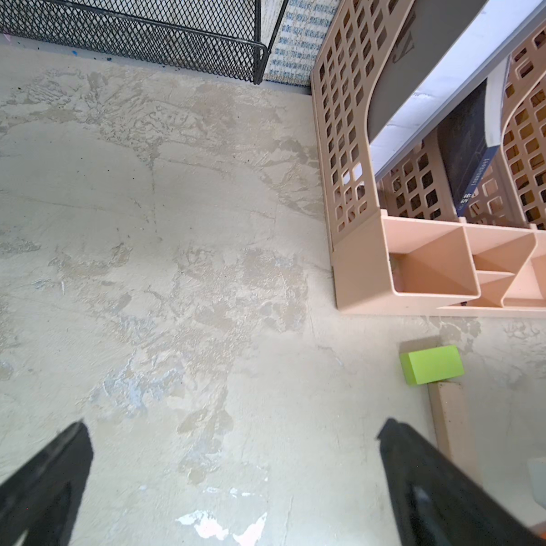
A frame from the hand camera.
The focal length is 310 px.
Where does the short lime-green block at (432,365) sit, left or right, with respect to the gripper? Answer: right
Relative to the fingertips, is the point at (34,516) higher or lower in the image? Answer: lower
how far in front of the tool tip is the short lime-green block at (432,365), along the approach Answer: roughly 6.8 in
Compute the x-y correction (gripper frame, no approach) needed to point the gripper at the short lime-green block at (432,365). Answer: right by 7.5 in; down by 5.4 in
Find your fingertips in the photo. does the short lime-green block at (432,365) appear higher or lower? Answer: higher
